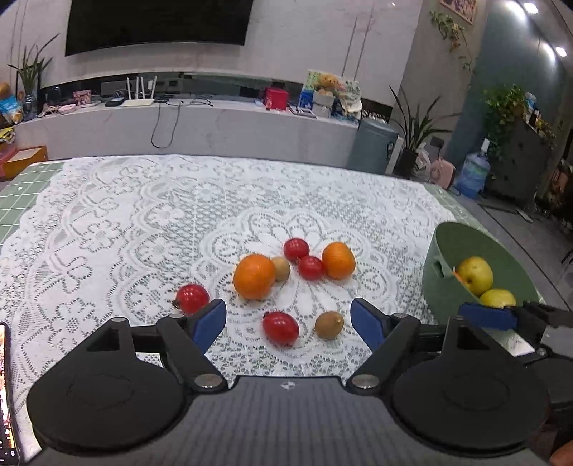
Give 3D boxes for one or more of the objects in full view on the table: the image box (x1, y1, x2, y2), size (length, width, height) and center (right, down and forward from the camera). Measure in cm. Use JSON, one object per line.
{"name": "red cherry tomato", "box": [262, 311, 299, 345], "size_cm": [3.4, 2.3, 2.5], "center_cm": [-0.6, 8.9, 23.1]}
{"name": "small brown fruit", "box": [314, 311, 344, 340], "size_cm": [2.7, 2.0, 2.4], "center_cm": [4.0, 9.1, 24.3]}
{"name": "orange fruit", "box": [233, 254, 275, 300], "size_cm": [3.5, 3.4, 4.1], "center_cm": [-3.3, 5.1, 25.9]}
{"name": "red cherry tomato", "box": [297, 256, 324, 280], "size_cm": [3.0, 1.9, 2.3], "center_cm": [2.7, 4.3, 30.4]}

